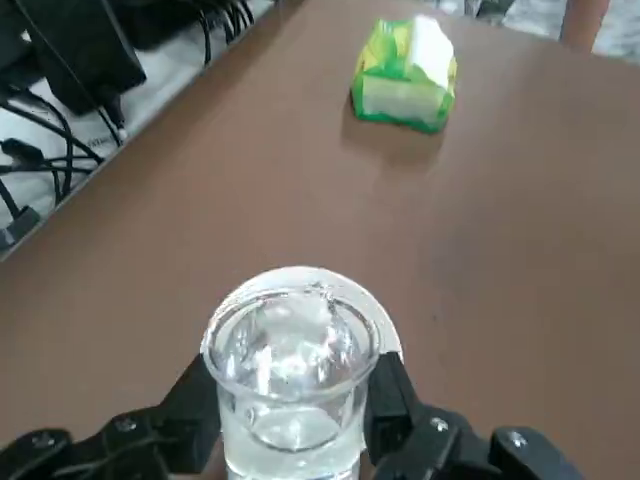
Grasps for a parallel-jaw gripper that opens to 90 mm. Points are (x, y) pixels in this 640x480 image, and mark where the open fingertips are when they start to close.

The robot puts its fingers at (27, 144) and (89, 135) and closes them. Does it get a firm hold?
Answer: Yes

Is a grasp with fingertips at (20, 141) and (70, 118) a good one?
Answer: Yes

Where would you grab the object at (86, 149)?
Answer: [[43, 144], [69, 129]]

